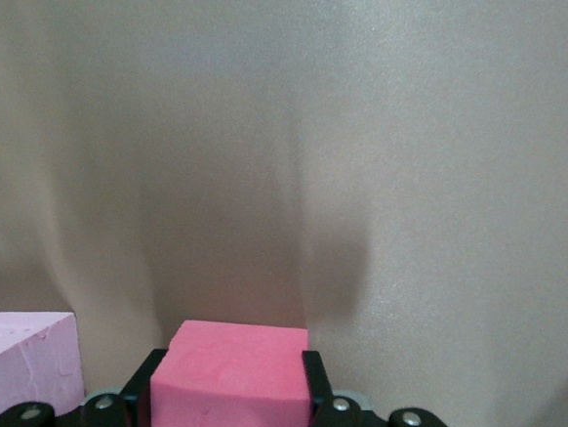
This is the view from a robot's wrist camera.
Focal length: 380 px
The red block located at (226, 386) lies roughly 38 mm from the fingertips.
